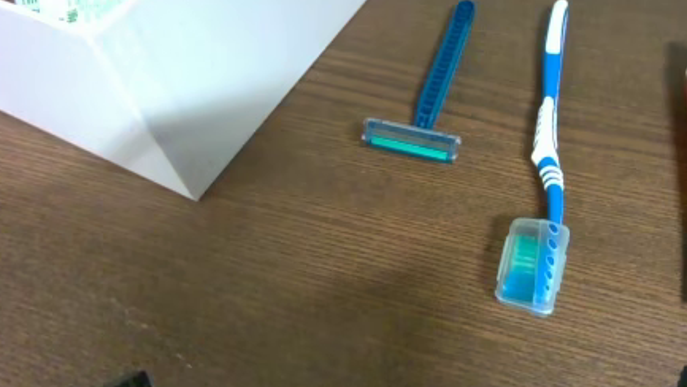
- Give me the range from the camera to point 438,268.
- 20.6 cm
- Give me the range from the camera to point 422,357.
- 18.6 cm
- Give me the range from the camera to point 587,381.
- 17.3 cm
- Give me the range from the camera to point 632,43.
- 26.6 cm
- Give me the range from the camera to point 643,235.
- 20.2 cm
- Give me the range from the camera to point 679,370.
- 17.0 cm
